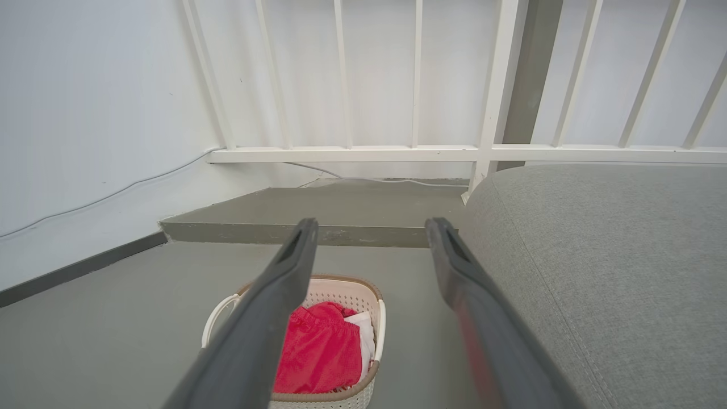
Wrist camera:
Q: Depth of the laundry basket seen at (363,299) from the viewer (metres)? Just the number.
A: 0.550
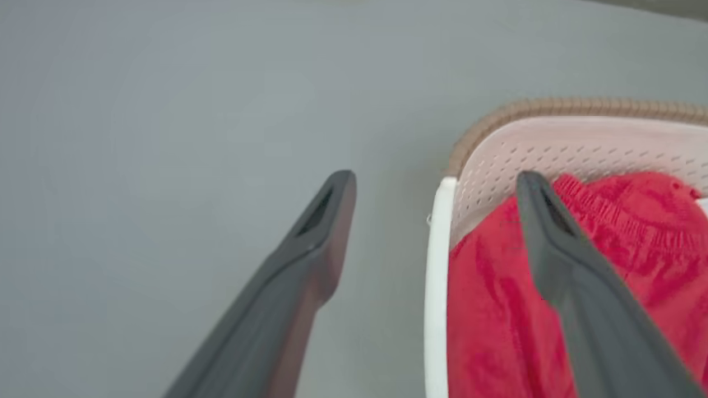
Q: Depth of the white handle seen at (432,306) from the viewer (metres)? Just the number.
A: 0.182
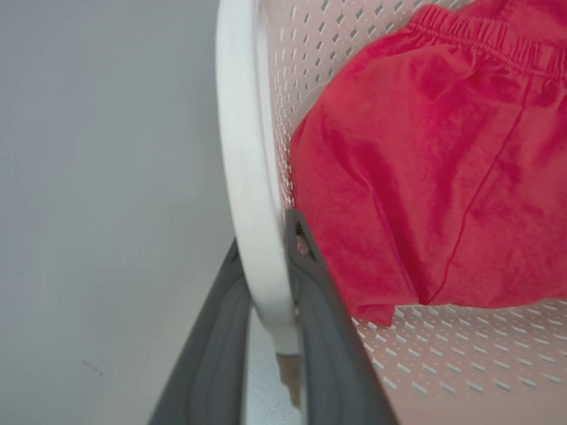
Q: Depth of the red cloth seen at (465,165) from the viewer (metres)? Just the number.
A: 0.165
